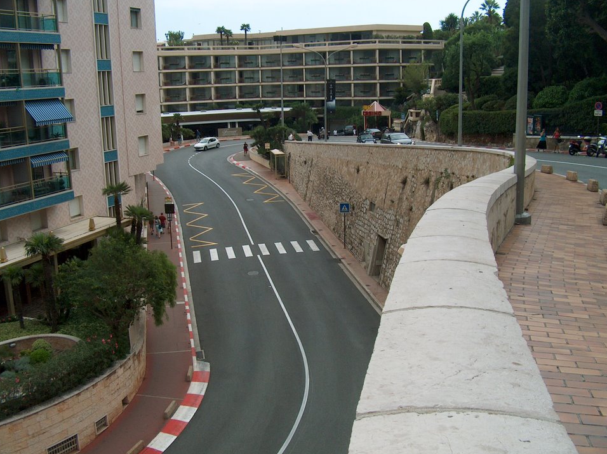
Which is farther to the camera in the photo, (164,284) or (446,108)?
(446,108)

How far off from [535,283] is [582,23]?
45329 mm

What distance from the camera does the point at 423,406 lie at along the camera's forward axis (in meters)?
3.47

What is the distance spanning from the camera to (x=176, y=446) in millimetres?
19553

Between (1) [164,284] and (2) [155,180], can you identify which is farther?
(2) [155,180]

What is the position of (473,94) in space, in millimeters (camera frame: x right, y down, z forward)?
(16954, -13198, 63803)

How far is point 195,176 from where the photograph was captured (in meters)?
61.5

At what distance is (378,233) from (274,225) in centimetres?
1264

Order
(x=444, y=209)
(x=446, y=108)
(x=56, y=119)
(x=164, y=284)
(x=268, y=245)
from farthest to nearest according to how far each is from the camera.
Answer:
(x=446, y=108), (x=268, y=245), (x=56, y=119), (x=164, y=284), (x=444, y=209)

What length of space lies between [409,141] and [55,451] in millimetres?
42223

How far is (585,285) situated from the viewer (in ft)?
29.9

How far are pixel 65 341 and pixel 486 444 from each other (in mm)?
21364

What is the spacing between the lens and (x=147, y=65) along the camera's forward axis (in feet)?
133

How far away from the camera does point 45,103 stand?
28.4 m

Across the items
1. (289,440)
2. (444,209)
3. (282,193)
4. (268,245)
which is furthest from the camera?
(282,193)

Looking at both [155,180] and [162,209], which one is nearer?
[162,209]

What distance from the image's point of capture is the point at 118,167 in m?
36.9

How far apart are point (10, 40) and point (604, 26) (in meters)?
41.2

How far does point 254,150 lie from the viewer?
2818 inches

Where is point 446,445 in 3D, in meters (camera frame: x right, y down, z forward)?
(0.69, 1.06, 3.10)

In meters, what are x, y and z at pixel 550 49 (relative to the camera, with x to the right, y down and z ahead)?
(21.12, -15.17, 55.02)

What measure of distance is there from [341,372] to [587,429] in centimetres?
1969

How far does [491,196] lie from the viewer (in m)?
10.3
